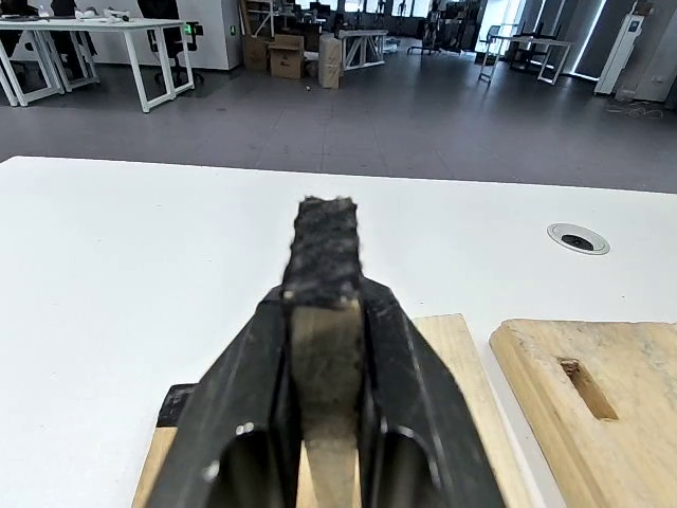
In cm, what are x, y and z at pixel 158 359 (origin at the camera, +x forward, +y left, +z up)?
(19.6, 11.0, -5.4)

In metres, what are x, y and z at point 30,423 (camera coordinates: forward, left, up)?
(0.162, 0.159, -0.079)

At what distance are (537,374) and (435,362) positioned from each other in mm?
146

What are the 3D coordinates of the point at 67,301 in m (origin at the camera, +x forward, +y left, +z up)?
(0.226, 0.191, -0.021)

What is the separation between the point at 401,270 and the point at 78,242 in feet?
0.91

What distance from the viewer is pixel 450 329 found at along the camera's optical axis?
0.20 m

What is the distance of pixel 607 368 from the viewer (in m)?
0.18

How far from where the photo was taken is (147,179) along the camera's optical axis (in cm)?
37.2

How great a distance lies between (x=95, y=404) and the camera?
173mm

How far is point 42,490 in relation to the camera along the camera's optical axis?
0.14m

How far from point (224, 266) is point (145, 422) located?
0.13 metres

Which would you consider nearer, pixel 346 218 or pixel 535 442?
pixel 346 218

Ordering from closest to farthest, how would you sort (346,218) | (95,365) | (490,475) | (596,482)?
(490,475)
(346,218)
(596,482)
(95,365)

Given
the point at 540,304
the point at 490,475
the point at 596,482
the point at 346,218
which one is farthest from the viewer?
the point at 540,304

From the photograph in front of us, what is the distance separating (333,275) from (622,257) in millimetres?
372

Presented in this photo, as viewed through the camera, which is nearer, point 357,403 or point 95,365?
point 357,403

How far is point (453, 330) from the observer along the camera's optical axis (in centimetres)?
20.0

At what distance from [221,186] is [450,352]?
0.31 meters

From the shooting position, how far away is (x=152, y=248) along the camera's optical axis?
10.93 inches

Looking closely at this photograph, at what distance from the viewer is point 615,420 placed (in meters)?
0.16

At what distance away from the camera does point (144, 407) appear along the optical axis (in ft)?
0.57

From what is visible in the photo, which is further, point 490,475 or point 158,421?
point 158,421

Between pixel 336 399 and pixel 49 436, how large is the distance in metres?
0.18
